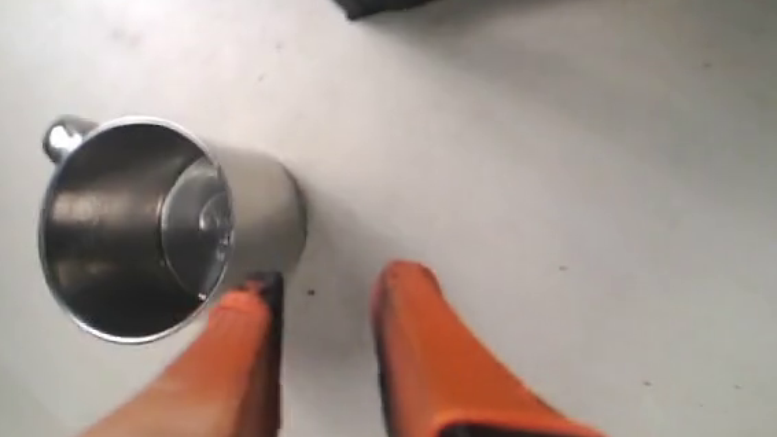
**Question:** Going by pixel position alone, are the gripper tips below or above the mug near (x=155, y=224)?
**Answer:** below

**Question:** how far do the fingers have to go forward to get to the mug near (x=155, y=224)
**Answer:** 18.5 cm

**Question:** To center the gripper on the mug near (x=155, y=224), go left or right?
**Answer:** left

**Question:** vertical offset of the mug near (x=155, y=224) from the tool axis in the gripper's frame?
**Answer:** down: 7.8 cm

